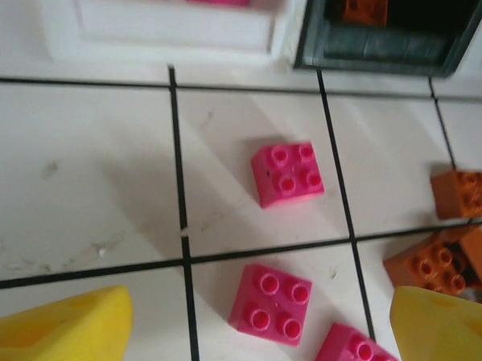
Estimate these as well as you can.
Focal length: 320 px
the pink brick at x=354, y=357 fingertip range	9.1 centimeters
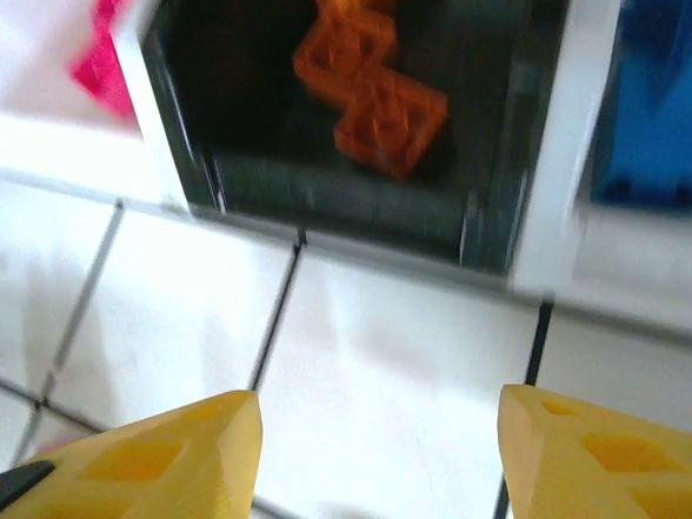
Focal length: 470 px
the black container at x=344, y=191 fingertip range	7.7 centimeters
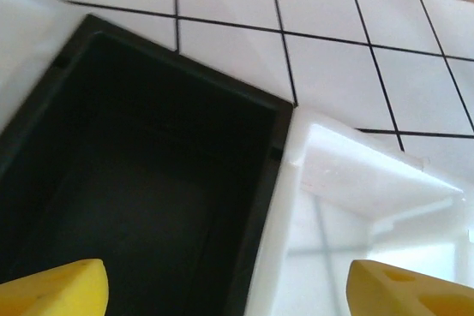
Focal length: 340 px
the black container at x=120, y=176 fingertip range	14.4 centimeters
